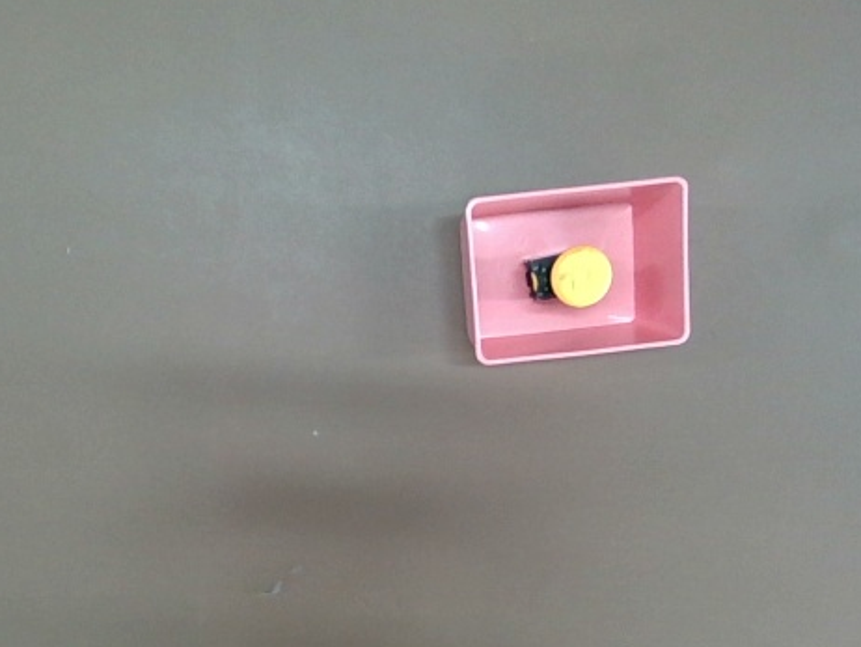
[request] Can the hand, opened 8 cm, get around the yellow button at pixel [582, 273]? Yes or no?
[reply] Yes
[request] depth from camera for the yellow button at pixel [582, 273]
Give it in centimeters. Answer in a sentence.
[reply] The yellow button at pixel [582, 273] sits 46.3 cm from the camera.
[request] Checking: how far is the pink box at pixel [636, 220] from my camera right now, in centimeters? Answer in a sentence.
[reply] The pink box at pixel [636, 220] lies at roughly 52.9 cm from the camera.
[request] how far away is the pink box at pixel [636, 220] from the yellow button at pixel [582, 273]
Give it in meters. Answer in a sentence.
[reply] The yellow button at pixel [582, 273] and the pink box at pixel [636, 220] sit about 0.104 m from each other.
